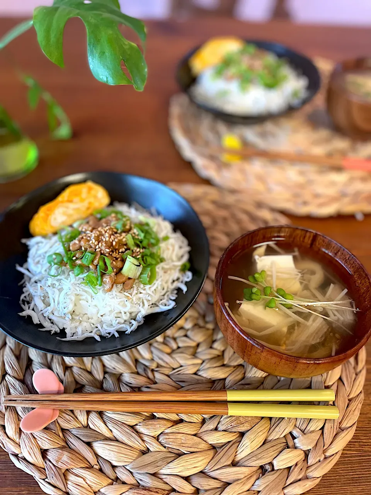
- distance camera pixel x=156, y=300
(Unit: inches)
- 18.3 in
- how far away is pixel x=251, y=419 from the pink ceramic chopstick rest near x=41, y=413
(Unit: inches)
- 5.7 in
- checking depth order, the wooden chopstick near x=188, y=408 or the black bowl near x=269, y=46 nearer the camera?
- The wooden chopstick
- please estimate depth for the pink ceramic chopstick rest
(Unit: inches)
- 16.6 in
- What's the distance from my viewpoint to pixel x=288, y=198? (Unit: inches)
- 23.0 in
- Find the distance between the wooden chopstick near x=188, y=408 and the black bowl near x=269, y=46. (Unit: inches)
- 18.8 in
